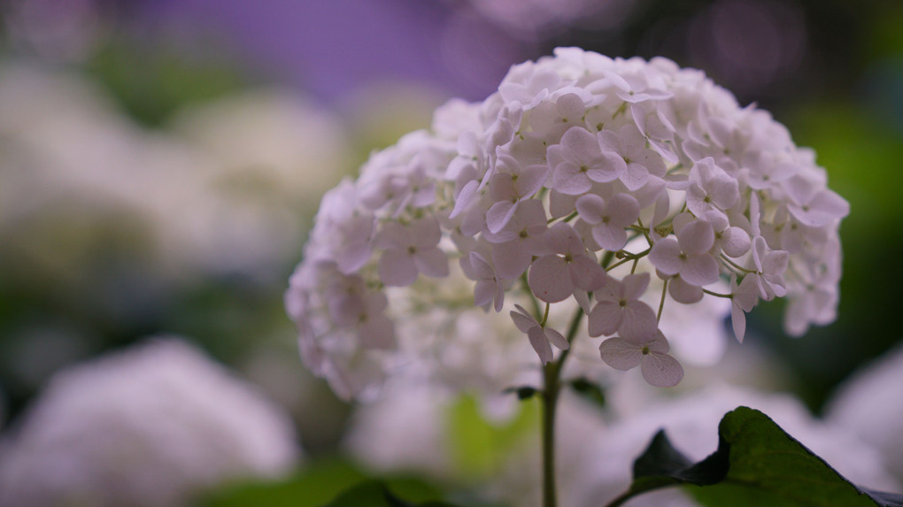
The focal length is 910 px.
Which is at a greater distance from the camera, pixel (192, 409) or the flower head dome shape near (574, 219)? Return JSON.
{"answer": "pixel (192, 409)"}

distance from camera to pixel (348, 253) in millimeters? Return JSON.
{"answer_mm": 296}

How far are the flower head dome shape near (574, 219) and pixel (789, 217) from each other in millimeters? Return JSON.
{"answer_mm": 68}

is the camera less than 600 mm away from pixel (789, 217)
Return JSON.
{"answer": true}

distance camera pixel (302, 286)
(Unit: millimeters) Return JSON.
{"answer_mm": 308}

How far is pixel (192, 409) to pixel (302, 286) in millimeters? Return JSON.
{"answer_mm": 154}

